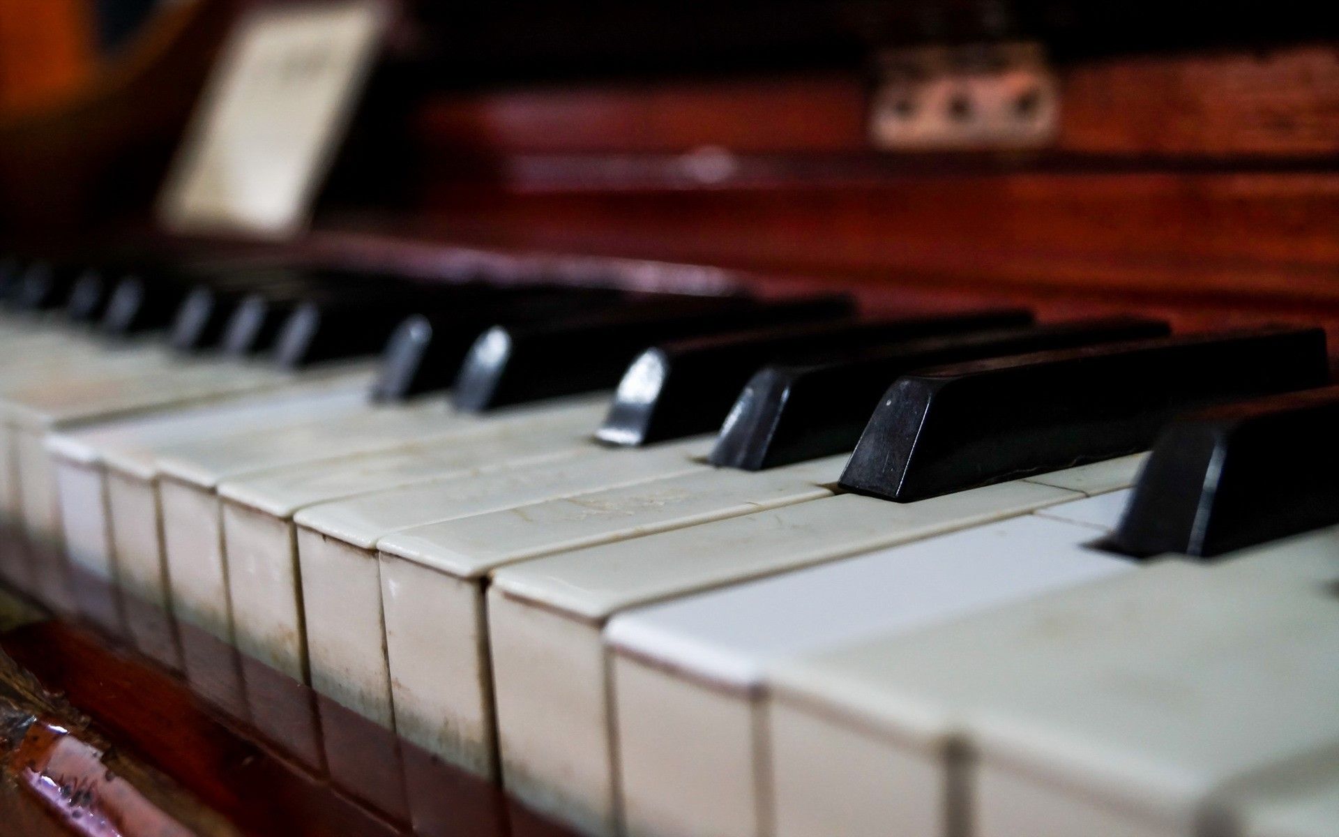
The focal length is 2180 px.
**Question:** Find the depth of the worn white key @ (x=666, y=577). Use cm. Answer in JSON.
**Answer:** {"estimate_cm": 25.5}

**Question:** Which of the black piano key @ (x=1062, y=407) or the spot at (x=1110, y=254) is the shorter distance from the camera? Answer in JSON.
**Answer:** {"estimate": "black piano key @ (x=1062, y=407)"}

**Question:** What's the range from the camera to the spot at (x=181, y=718)? Use cm. Answer in JSON.
**Answer:** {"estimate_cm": 30.0}

**Question:** Find the real distance, not the image one, between the black piano key @ (x=1062, y=407) and the spot at (x=181, y=718). Use cm. Answer in JSON.
**Answer:** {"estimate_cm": 12.9}

**Question:** Work out how far the spot at (x=1110, y=254) is from the worn white key @ (x=666, y=577). Use cm. Answer in JSON.
**Answer:** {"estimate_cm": 15.7}

